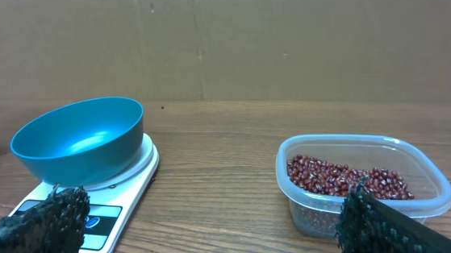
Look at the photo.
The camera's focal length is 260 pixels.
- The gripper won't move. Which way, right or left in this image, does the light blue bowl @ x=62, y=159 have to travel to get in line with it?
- Right.
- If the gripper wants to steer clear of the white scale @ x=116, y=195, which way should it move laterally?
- Right.
